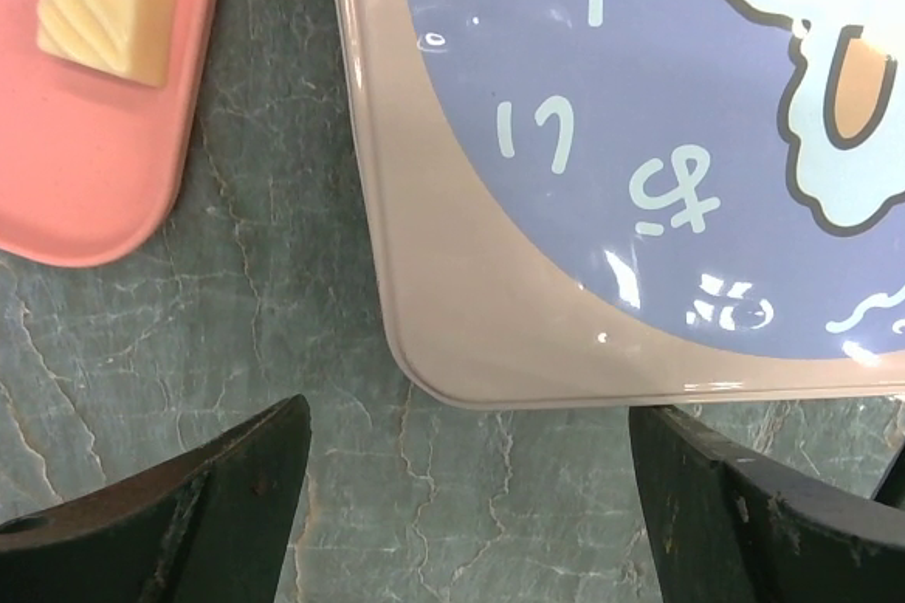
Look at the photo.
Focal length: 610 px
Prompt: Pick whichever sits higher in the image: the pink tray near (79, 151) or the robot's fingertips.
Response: The pink tray near (79, 151).

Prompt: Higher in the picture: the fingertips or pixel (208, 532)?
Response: The fingertips.

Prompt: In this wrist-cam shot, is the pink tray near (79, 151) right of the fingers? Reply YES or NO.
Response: NO.

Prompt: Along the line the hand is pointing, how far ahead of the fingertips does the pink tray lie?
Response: About 6.7cm.

